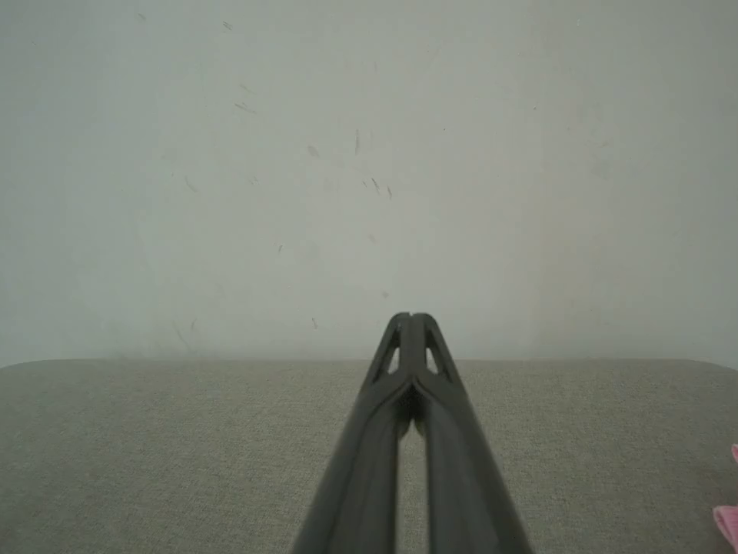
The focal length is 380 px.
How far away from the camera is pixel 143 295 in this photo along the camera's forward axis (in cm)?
69.5

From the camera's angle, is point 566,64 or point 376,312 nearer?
point 566,64

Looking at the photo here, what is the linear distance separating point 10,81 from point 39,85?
5.5 centimetres

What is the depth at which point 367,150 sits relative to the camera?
501 millimetres

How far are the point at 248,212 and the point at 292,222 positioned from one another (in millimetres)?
68

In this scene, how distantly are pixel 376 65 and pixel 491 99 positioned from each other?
14.7cm

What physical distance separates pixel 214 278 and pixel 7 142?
0.393 metres

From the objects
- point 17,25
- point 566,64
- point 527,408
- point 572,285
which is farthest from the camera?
point 17,25

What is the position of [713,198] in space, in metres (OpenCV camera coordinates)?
(0.425, -0.097, 0.412)

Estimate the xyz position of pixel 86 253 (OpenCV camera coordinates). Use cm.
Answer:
(-47.8, -4.0, 69.0)

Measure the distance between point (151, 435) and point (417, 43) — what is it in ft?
1.667

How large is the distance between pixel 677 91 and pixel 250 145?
53.8 centimetres

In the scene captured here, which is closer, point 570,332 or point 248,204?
point 570,332

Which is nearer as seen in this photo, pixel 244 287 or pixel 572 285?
pixel 572 285

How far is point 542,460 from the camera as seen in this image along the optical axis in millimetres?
283

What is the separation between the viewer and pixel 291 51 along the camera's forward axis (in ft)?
1.577

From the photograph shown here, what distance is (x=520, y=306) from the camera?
0.527 meters

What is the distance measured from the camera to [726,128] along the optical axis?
38.3 cm

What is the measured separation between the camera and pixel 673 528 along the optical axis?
0.705 ft

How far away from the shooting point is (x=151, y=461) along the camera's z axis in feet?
1.146

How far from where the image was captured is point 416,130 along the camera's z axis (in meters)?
0.476

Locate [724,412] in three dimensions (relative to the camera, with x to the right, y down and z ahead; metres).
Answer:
(0.324, 0.125, 0.303)

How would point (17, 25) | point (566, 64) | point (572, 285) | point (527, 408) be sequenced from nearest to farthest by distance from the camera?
point (527, 408) → point (566, 64) → point (572, 285) → point (17, 25)
